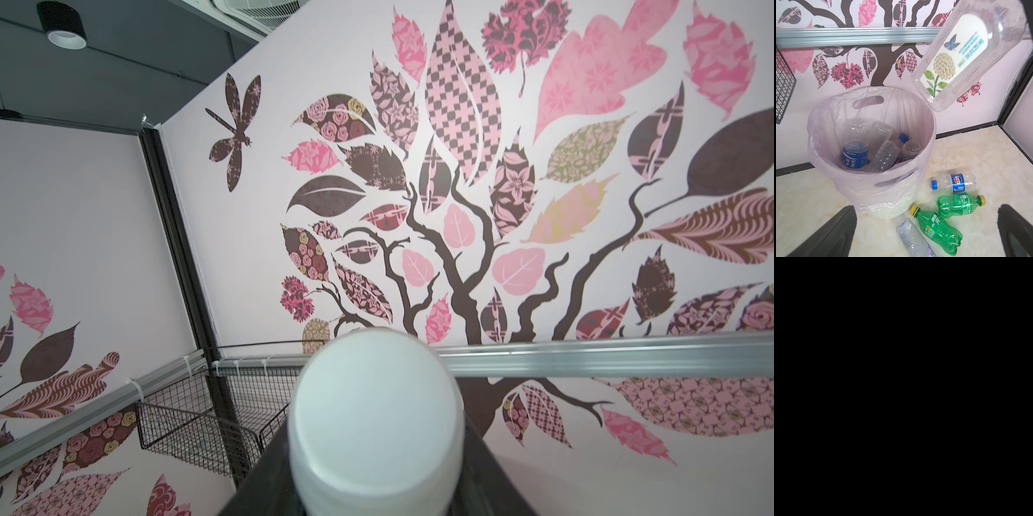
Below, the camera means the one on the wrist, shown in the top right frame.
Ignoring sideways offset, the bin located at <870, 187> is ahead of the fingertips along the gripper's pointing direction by 13 centimetres.
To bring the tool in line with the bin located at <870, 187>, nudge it left.
